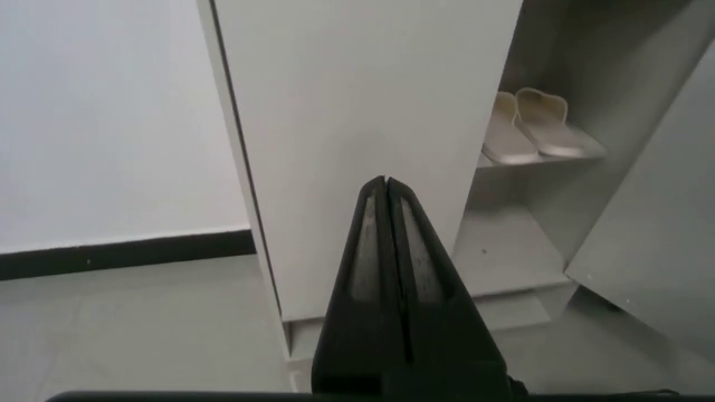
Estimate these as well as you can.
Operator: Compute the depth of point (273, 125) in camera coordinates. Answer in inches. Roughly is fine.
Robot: 14
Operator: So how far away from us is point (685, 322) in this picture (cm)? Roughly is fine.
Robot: 53
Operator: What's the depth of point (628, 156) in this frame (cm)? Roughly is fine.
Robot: 50
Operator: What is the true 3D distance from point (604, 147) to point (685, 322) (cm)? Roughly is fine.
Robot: 28
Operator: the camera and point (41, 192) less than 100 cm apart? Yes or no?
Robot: Yes
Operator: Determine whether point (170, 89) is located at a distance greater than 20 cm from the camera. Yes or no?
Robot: Yes
